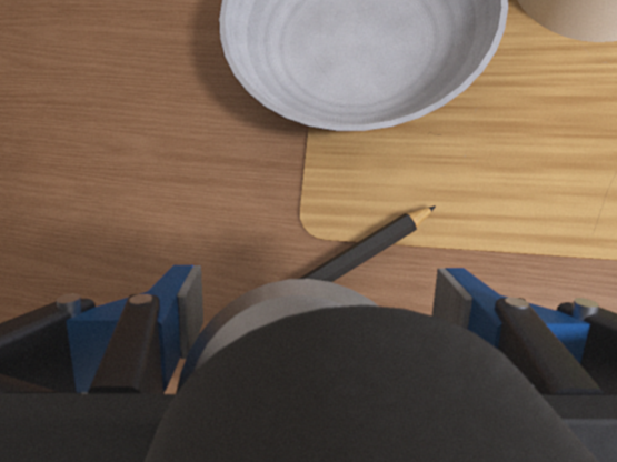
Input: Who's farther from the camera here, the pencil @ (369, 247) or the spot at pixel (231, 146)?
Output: spot at pixel (231, 146)
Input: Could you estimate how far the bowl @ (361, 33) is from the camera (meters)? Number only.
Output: 0.254
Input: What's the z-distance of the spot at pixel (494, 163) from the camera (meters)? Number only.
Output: 0.228
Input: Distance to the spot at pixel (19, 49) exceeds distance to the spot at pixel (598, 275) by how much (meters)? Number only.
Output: 0.079
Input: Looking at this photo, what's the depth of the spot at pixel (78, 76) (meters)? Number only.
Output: 0.277
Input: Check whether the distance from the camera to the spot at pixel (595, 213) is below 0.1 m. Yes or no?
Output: No.
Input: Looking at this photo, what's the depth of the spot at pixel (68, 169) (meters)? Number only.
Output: 0.258
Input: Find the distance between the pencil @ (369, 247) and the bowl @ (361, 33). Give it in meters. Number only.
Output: 0.133
